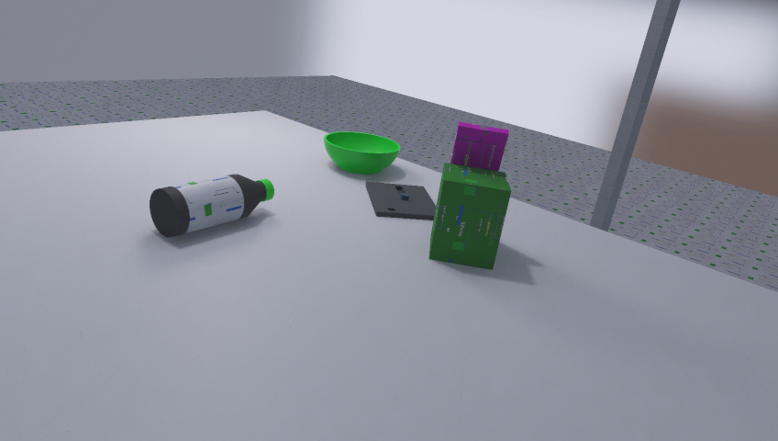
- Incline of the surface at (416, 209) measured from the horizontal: 1 degree
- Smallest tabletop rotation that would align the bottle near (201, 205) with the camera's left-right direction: 53 degrees
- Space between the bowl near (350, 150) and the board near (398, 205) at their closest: 41 mm
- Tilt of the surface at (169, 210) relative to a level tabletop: 90 degrees
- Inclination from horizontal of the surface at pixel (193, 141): 0 degrees
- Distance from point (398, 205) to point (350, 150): 159 mm
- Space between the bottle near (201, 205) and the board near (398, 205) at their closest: 150 mm
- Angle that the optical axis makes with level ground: 22 degrees
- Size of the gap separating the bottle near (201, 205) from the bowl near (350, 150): 212 mm
